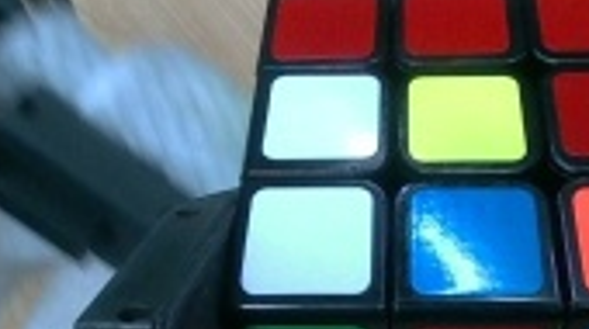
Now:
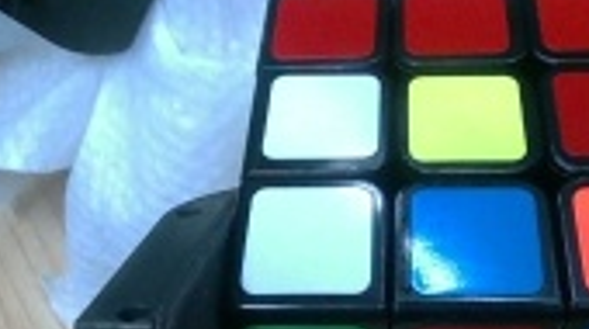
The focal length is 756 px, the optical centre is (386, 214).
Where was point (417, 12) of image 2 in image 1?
on the gripper
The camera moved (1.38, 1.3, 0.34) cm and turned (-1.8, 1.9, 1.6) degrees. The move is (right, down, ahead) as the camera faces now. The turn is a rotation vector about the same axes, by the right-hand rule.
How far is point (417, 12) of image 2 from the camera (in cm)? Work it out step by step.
Same point in image 1: it moves with the camera, so can't triangulate
Depth by eye ≈ 9.3 cm
